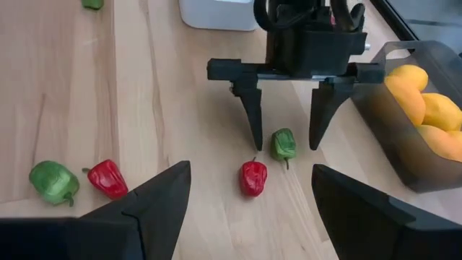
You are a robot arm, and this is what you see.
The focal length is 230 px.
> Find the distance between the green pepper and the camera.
Estimated at 26.1 centimetres.
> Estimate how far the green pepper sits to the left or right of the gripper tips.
For the green pepper: 4.7 centimetres to the right.
